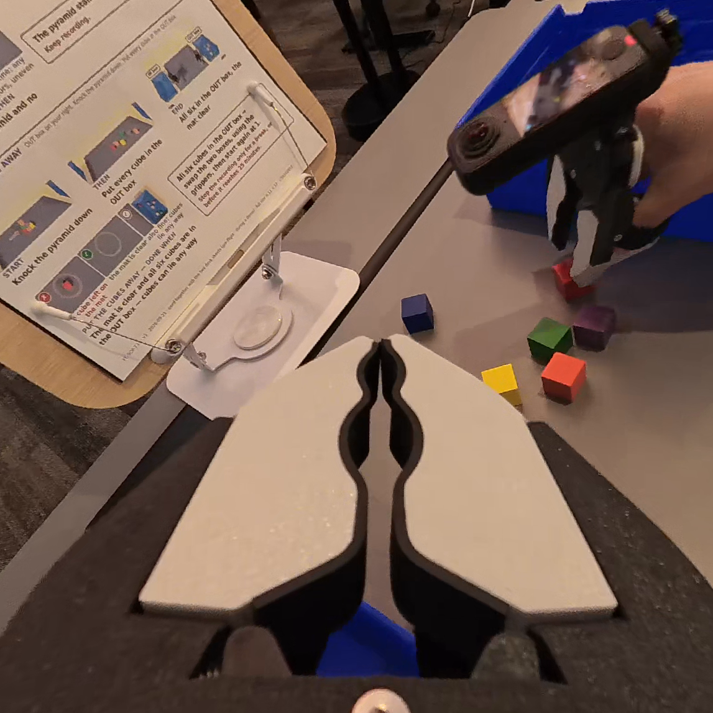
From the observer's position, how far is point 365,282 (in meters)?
0.572

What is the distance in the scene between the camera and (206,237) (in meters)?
0.426

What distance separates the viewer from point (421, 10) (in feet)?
8.807

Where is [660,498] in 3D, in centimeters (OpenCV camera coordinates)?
(20.4, 9.5, 32.1)

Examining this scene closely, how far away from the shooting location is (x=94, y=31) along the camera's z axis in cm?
38.1

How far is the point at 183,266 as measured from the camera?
16.43 inches

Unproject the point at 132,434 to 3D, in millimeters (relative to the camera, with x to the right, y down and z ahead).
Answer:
(-251, 88, 583)

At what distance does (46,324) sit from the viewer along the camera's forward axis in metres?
0.372

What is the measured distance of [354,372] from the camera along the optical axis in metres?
0.110

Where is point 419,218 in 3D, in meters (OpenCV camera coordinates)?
(0.076, -0.163, 0.592)

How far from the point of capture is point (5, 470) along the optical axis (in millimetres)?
1916

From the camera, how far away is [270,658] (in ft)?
0.188

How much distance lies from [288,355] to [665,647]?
50.1 centimetres
